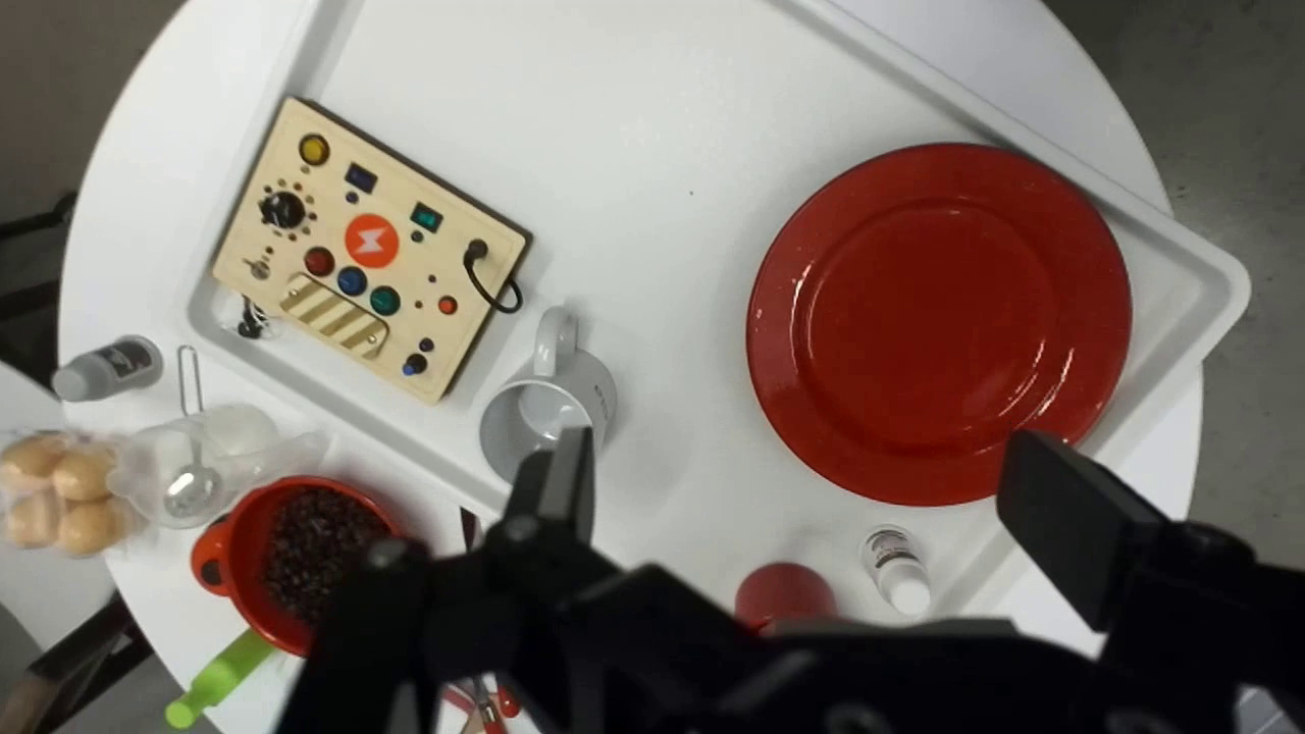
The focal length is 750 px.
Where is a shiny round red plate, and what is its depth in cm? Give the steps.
Location: (933, 325)
Edge pixels: (770, 423), (1103, 220)
Size in the image = √((1103 − 770)² + (423 − 220)²) = 390 px
Actual size ≈ 26.2 cm
Depth = focal length × actual size / size in the image = 750 × 26.2 / 390 = 50.4 cm
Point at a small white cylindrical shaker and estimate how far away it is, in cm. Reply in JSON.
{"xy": [896, 571], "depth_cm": 53.8}
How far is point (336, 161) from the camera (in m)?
0.549
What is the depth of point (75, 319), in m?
0.640
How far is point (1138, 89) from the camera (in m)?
1.265
